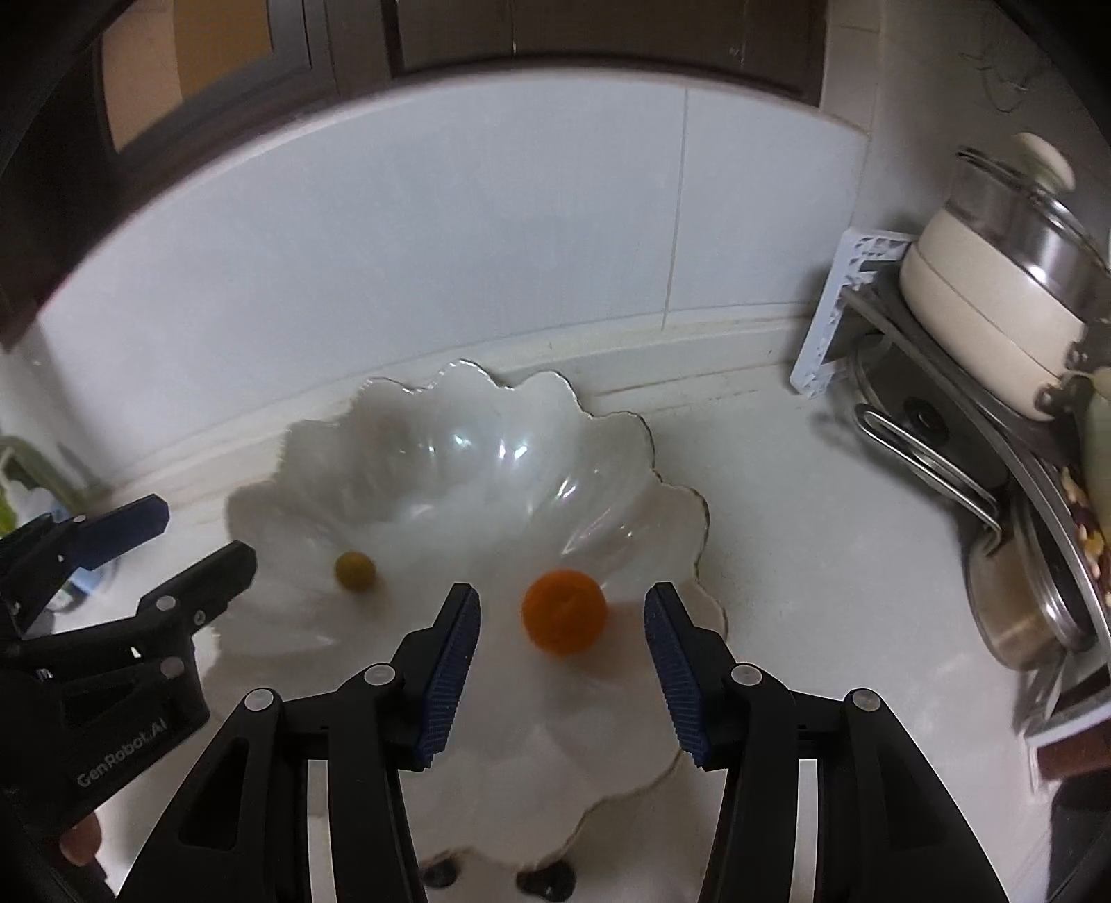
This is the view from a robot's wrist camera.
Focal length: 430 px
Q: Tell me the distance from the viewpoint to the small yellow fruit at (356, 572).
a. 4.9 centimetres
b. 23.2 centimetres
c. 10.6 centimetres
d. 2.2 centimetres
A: b
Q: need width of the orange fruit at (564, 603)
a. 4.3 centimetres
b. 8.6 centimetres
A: a
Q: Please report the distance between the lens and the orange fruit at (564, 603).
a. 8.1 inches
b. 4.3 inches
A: a
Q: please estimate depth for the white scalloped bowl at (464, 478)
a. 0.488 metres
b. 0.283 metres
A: b
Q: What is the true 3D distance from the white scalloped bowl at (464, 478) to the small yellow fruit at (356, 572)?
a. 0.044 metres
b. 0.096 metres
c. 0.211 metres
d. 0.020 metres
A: b
